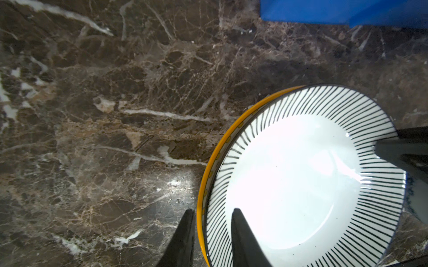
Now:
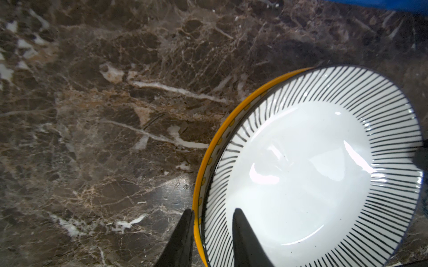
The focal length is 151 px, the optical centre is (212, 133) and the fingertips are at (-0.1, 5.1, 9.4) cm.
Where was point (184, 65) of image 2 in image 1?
[169, 91]
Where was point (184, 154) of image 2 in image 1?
[175, 171]
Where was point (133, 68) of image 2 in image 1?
[123, 98]
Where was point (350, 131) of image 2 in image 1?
[335, 137]
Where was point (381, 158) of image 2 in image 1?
[367, 159]
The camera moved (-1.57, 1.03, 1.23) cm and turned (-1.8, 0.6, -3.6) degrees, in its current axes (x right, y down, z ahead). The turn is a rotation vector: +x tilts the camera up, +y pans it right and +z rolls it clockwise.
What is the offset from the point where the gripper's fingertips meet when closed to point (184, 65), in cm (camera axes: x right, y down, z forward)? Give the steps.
Same point in image 1: (169, 91)
Lens distortion: small
Without the rotation = (169, 91) rotated by (1.8, -0.6, 3.6) degrees = (170, 83)
Disparity in y = 83 - 65 = 18 px
Pixels from centre = 83 - 133 = -50 px
Depth = (focal length * move down - pixels from centre * move ahead) / disparity = (151 * 1.03 - (-50) * 1.23) / 18 = (155.53 - (-61.5)) / 18 = 217.03 / 18 = 12.1 cm
Right of the camera ~ -2.2 cm
Down from the camera ~ -5.2 cm
From the fingertips = (right, down, depth) - fingertips = (-2.2, -5.2, 12.1) - (-0.1, 5.1, 9.4) = (-2.1, -10.3, 2.7) cm
Between the fingers? no
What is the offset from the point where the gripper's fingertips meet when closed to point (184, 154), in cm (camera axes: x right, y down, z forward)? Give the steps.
Same point in image 1: (175, 171)
Lens distortion: small
Without the rotation = (175, 171) rotated by (1.8, -0.6, 3.6) degrees = (171, 164)
Disparity in x = 171 - 184 = -13 px
Pixels from centre = 171 - 212 = -41 px
Depth = (focal length * move right - pixels from centre * move ahead) / disparity = (151 * (-1.57) - (-41) * 1.23) / (-13) = (-237.07 - (-50.43)) / (-13) = -186.64 / (-13) = 14.4 cm
Right of the camera = (x - centre x) * depth / focal length = (184 - 212) * 14.4 / 151 = -2.7 cm
Down from the camera = (y - centre y) * depth / focal length = (154 - 133) * 14.4 / 151 = 2.0 cm
From the fingertips = (right, down, depth) - fingertips = (-2.7, 2.0, 14.4) - (-0.1, 5.1, 9.4) = (-2.6, -3.1, 5.0) cm
Between the fingers? no
